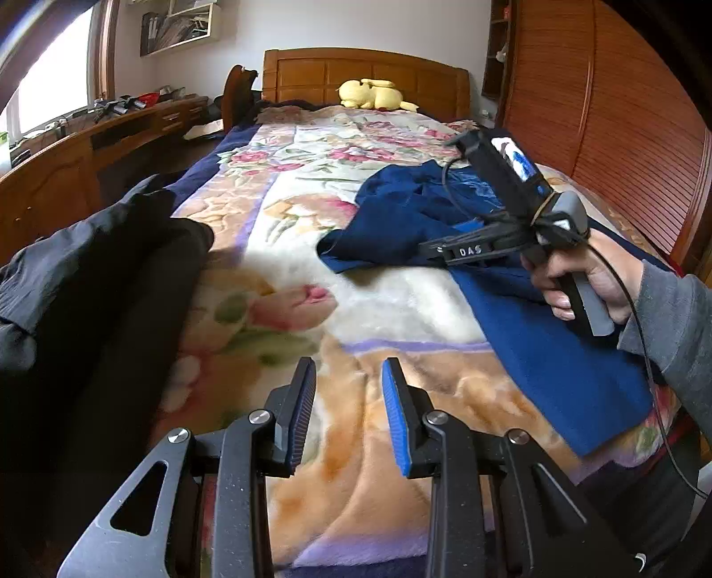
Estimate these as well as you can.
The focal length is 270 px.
Locate a wooden headboard with one point.
=> (365, 71)
Which of the point at (459, 408) and the point at (338, 266) is at the greater distance from the camera?
=> the point at (338, 266)
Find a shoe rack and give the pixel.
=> can't see any shoe rack
Tell me how far into the scene the blanket at (312, 214) sits, measured from the camera. Round it. Say it as you would aloud.
=> thirty-eight centimetres
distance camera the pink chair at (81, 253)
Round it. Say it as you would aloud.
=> not in frame
How much distance separates the camera from the point at (498, 298)? Round it. Say it as you would aloud.
=> twenty-four centimetres
